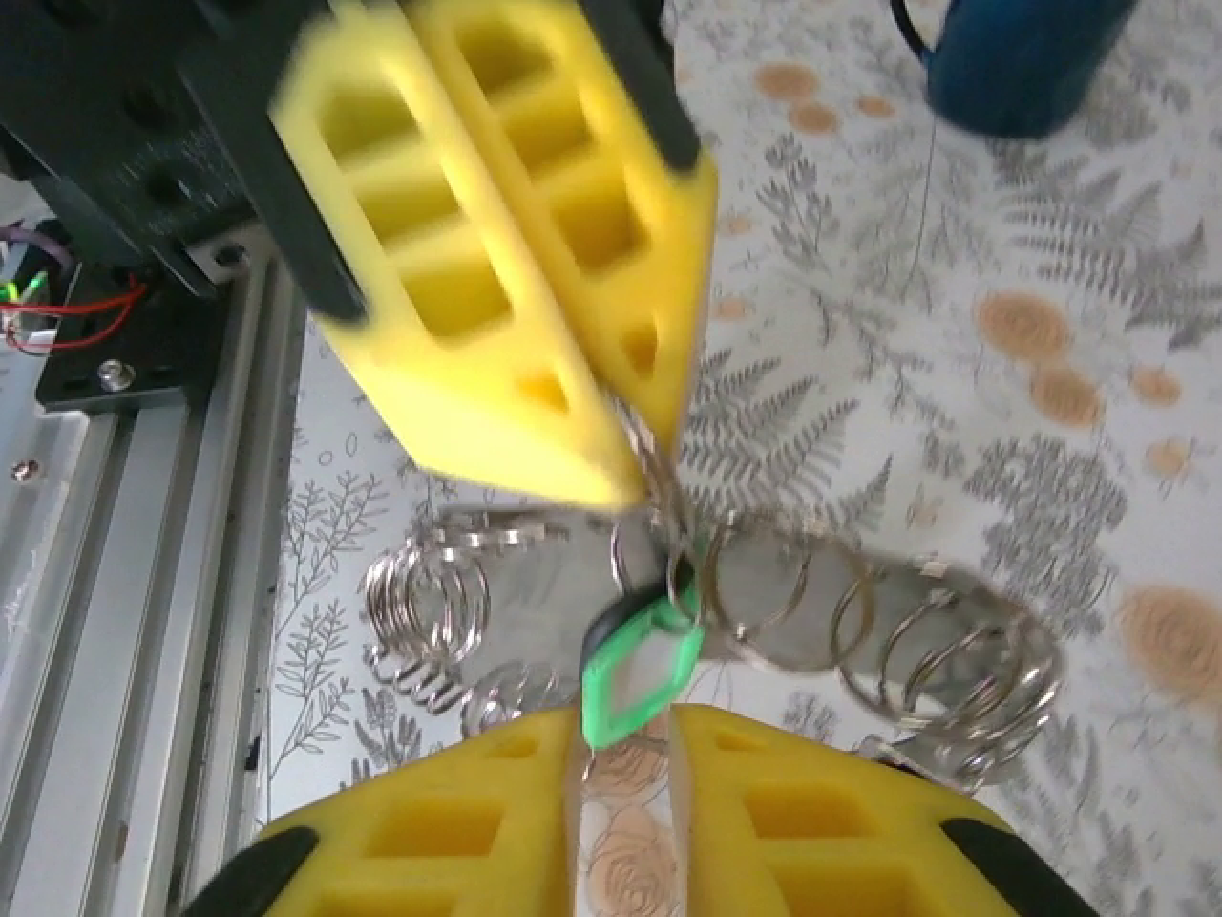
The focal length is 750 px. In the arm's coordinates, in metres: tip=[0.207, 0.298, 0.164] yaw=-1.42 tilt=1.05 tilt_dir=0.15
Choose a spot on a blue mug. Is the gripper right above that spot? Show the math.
Blue mug: pixel (1012, 65)
Going straight down, the gripper lands at: (619, 876)
Gap right in the picture ≈ 0.203 m
Gap up in the picture ≈ 0.348 m
Picture right, in the arm's axes = (cos(yaw), sin(yaw)) = (cos(-1.42), sin(-1.42)) = (0.150, -0.989)
Picture up, in the arm's axes = (-sin(yaw), cos(yaw)) = (0.989, 0.150)
Move = gap right × picture right + gap up × picture up = 0.203 × (0.150, -0.989) + 0.348 × (0.989, 0.150) = (0.375, -0.149) m
Target = tip + move = (0.207, 0.298) + (0.375, -0.149) = (0.582, 0.149) m
Distance to move = √(0.375² + (-0.149)²) = 0.404 m
Lined up (within 0.02 m)? 0.404 ≥ 0.02, so no
